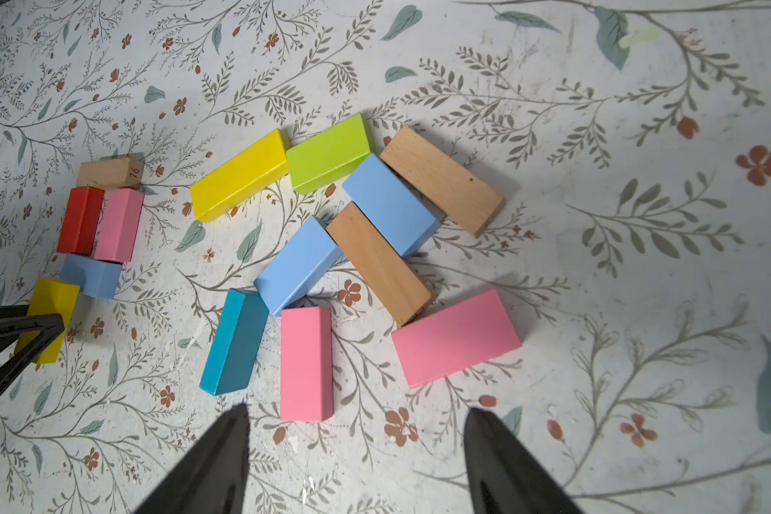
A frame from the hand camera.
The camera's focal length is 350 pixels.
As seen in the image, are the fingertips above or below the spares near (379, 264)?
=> Below
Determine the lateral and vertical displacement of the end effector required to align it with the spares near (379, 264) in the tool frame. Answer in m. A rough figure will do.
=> 0.01 m right, 0.02 m down
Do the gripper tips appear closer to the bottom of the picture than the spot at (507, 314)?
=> Yes
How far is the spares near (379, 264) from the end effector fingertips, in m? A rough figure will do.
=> Roughly 0.12 m
